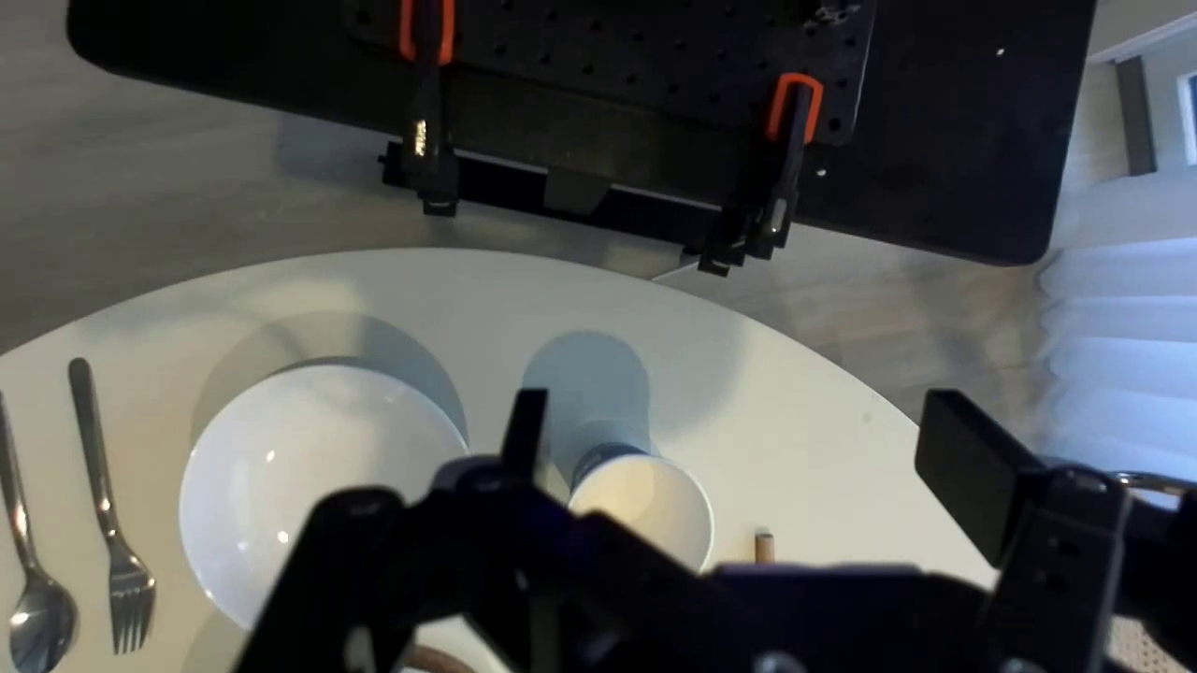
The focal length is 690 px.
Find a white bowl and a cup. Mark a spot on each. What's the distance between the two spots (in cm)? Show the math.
White bowl: pixel (330, 428), depth ≈ 46.5 cm
Cup: pixel (633, 487), depth ≈ 50.4 cm
Offset in the image plane ≈ 21.2 cm
Depth offset = 50.4 - 46.5 = 3.9 cm
Distance = sqrt(offset in the image plane^2 + depth offset^2) = sqrt(21.2^2 + 3.9^2) = 21.6 cm
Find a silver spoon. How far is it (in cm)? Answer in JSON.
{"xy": [39, 622], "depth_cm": 45.2}
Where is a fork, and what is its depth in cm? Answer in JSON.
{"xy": [131, 580], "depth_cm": 46.5}
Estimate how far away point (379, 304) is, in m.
0.474
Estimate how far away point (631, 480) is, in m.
0.503
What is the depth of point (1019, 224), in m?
0.465
